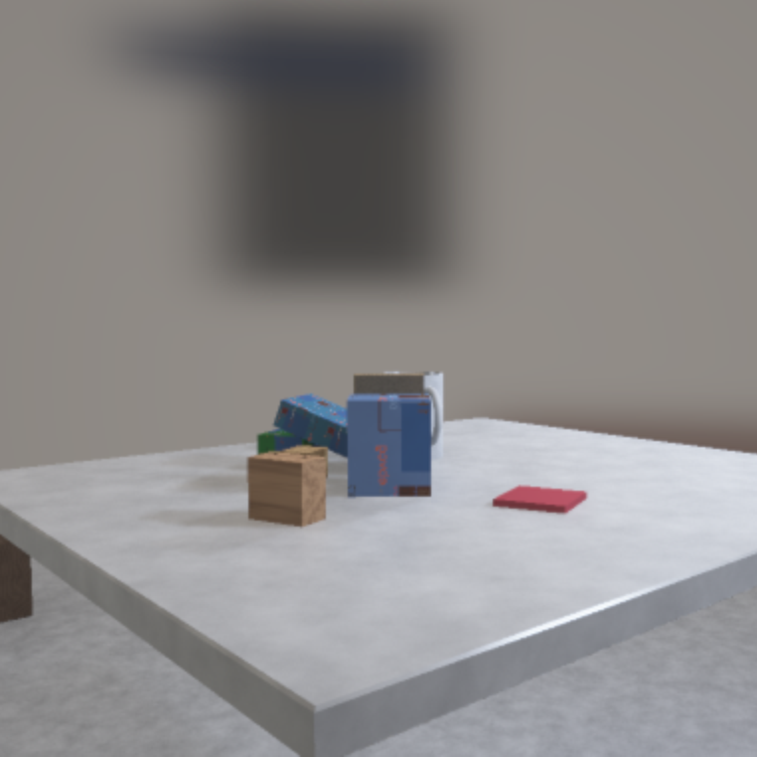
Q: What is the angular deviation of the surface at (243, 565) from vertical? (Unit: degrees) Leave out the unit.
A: 90
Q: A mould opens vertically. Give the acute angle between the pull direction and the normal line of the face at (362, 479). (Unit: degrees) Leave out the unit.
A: 90
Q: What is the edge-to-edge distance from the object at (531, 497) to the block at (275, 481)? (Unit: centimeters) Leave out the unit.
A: 15.9
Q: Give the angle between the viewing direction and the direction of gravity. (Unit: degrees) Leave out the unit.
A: 86
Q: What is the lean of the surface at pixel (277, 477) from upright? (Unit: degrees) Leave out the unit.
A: 0
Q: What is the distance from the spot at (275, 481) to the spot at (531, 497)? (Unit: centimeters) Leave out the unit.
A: 24.2
